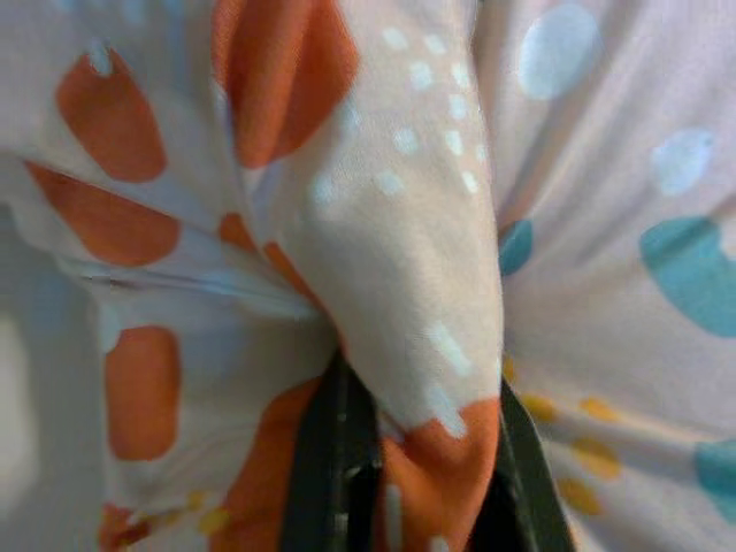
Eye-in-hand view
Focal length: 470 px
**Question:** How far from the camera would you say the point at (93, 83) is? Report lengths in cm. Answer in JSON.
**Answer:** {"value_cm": 8.1}

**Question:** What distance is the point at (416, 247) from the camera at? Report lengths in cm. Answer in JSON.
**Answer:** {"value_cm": 6.2}

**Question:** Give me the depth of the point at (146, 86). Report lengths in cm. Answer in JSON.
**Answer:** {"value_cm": 7.8}

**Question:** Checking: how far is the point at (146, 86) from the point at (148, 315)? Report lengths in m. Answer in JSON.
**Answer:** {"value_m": 0.053}

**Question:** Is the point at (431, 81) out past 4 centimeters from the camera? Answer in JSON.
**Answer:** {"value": true}

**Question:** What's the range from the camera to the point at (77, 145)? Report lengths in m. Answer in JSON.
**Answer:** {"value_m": 0.087}

